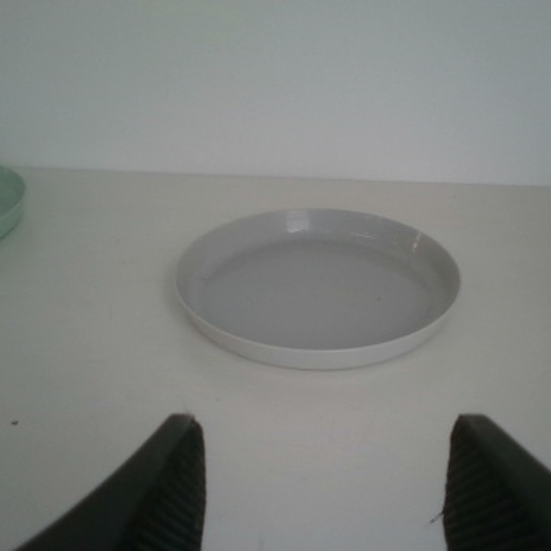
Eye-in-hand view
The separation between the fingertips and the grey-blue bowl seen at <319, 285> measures 0.354 metres.
